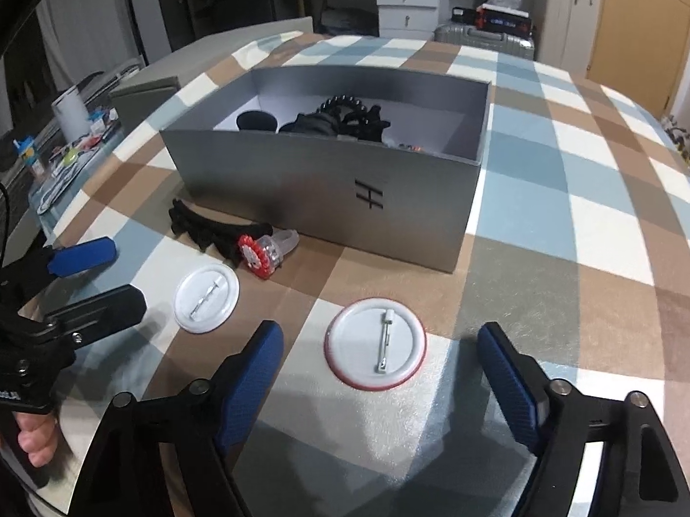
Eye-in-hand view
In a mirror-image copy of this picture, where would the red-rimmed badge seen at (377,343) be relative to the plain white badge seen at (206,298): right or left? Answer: left
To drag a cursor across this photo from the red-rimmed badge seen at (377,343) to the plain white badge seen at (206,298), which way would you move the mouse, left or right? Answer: left
